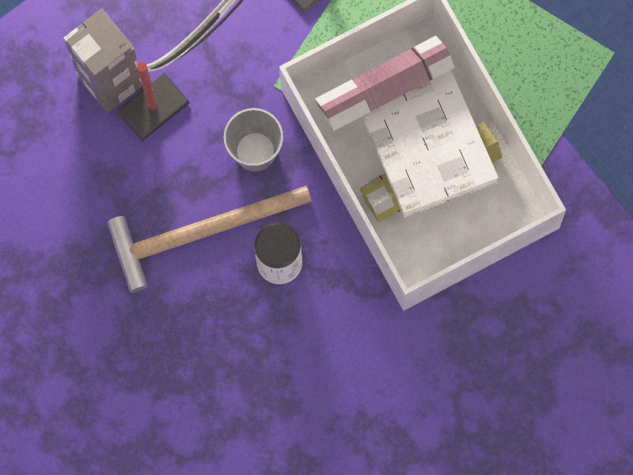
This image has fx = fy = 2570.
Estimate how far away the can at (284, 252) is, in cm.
373.8
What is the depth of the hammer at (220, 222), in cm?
375.8
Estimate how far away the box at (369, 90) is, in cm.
370.8
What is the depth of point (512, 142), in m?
3.738
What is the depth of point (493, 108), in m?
3.750
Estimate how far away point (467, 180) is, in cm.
367.5
